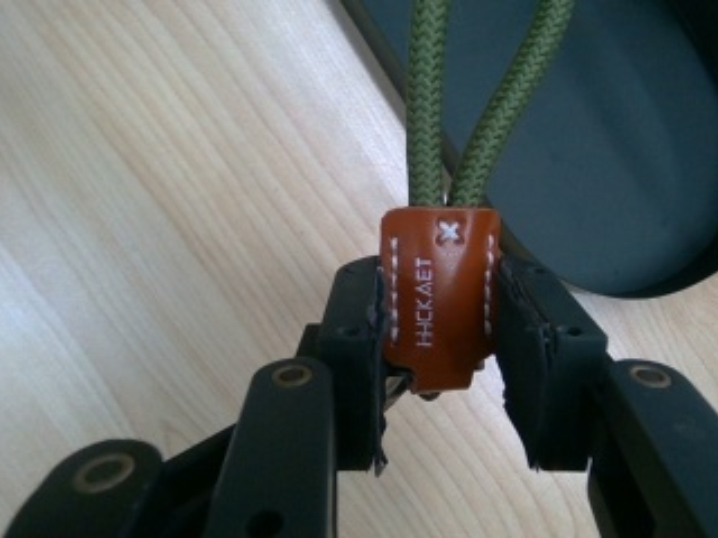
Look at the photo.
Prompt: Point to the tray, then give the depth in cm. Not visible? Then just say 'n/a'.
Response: (654, 144), 24.0 centimetres

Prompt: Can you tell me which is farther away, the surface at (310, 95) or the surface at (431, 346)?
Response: The farther one is the surface at (310, 95).

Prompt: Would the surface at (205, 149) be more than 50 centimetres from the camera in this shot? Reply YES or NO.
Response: NO

